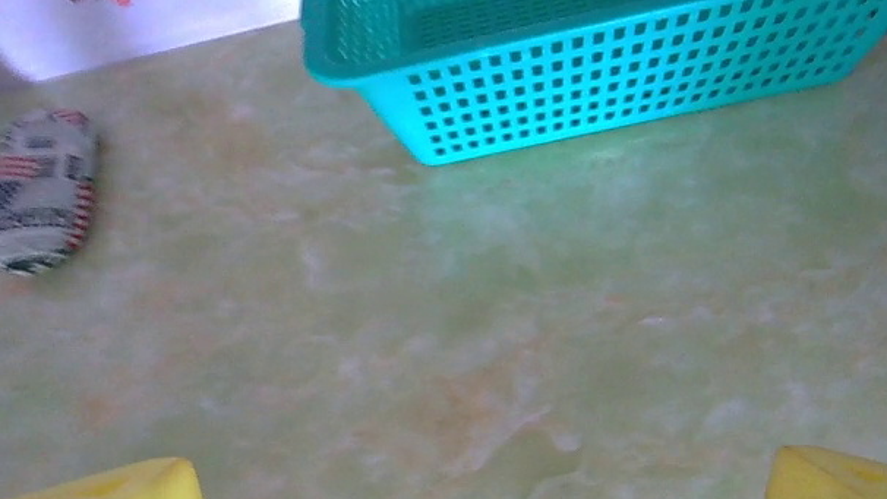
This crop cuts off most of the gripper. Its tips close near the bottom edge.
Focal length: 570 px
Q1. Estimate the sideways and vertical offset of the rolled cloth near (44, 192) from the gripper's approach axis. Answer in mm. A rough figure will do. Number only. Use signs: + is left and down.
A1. [+298, +50]

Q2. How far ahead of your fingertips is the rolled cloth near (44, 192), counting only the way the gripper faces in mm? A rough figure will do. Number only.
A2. 303

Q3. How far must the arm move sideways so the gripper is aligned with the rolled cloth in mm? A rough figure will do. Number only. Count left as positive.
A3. +298

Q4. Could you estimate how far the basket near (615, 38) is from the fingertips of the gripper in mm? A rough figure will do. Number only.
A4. 255

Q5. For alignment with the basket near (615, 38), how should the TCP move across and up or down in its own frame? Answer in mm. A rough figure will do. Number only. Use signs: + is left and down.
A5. [-70, -53]

